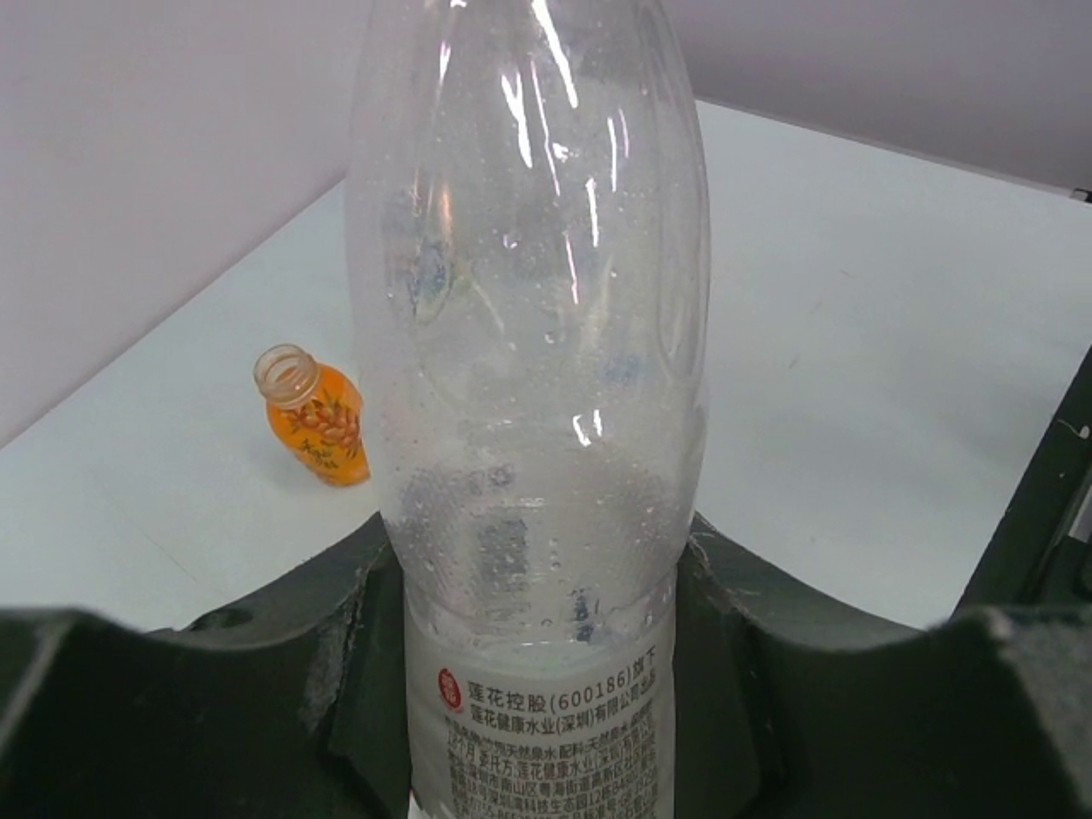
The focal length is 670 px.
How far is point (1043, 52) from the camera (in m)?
0.550
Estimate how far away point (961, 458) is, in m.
0.439
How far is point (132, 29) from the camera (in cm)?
54.5
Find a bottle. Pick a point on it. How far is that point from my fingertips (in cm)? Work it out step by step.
Where the fingertips would meet: at (543, 494), depth ≈ 14.9 cm
Bottle: at (313, 405), depth ≈ 44.8 cm
Forward = object depth - fingertip depth = 44.8 - 14.9 = 29.9 cm
Right of the fingertips ≈ -15.9 cm
Down from the fingertips ≈ -2.4 cm
Straight-line distance = sqrt(forward^2 + right^2 + down^2) = sqrt(29.9^2 + (-15.9)^2 + (-2.4)^2) = 33.9 cm
